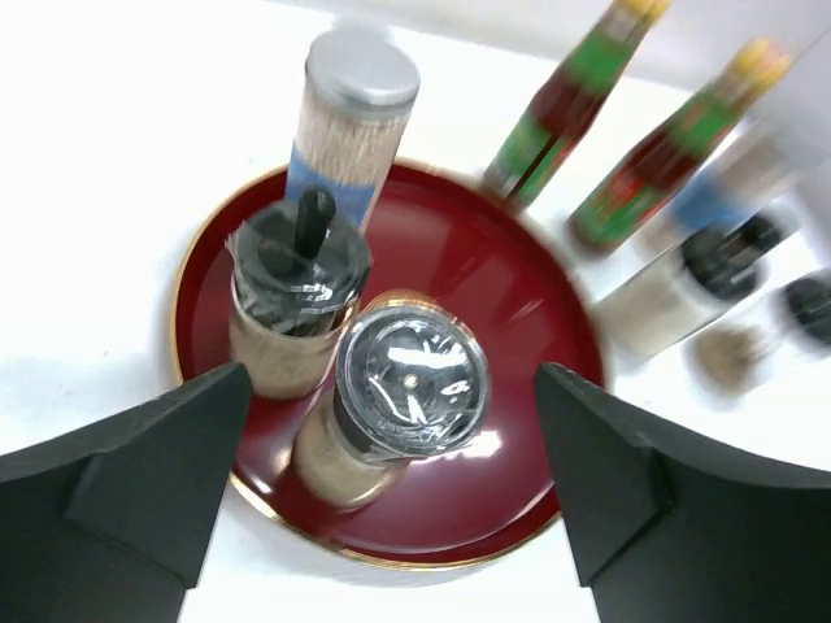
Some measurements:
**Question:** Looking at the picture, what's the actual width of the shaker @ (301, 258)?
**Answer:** 6 cm

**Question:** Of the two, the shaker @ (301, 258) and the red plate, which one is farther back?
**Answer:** I'd go with the red plate.

